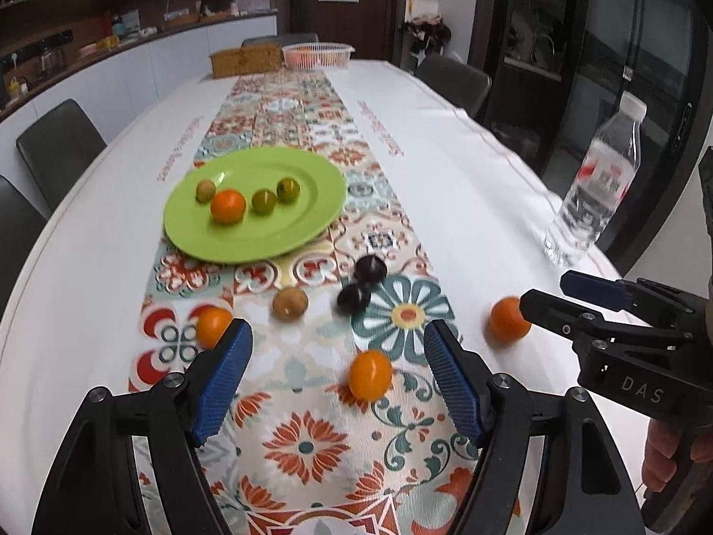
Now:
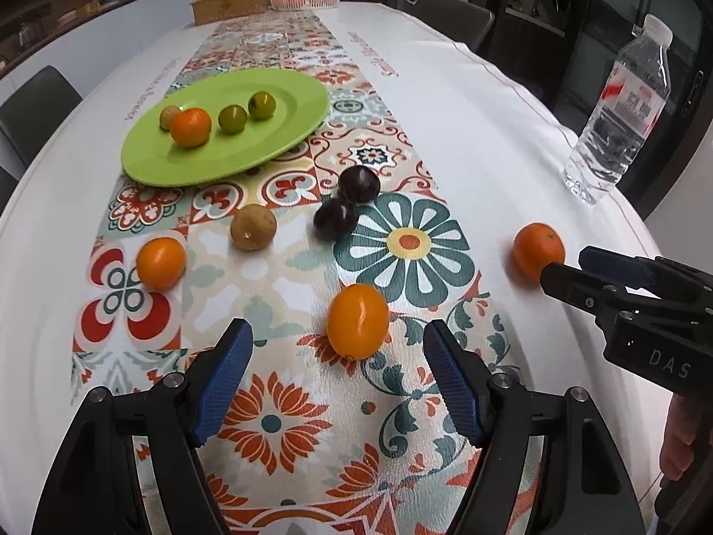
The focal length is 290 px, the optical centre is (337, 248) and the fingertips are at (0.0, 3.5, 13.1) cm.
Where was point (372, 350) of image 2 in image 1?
[379, 394]
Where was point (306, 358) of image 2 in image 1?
[331, 401]
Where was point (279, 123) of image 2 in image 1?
[304, 208]
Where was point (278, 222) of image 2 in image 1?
[309, 301]
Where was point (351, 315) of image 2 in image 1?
[366, 371]
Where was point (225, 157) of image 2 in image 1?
[259, 238]
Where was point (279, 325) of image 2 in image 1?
[311, 378]
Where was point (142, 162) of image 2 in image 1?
[184, 233]
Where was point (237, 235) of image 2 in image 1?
[278, 310]
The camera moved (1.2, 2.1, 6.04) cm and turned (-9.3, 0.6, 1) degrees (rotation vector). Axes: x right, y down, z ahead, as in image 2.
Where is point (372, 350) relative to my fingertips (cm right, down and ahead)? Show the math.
Match in image 1: (379, 394)
Lens distortion: too large to triangulate
Estimated depth ≈ 13.2 cm
Right of the camera ≈ 1.6 cm
Down from the camera ≈ 4.9 cm
Offset = (right, down, depth) − fingertips = (1.6, 4.9, 13.2) − (0.0, 3.5, 13.1) = (1.6, 1.4, 0.1) cm
If I closed now, would that point be between the fingertips? maybe
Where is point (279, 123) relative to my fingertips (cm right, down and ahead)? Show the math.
Match in image 1: (304, 208)
Lens distortion: too large to triangulate
Estimated depth ≈ 25.3 cm
Right of the camera ≈ -5.5 cm
Down from the camera ≈ -11.8 cm
Offset = (right, down, depth) − fingertips = (-5.5, -11.8, 25.3) − (0.0, 3.5, 13.1) = (-5.5, -15.3, 12.2) cm
If I closed now, would that point be between the fingertips? no
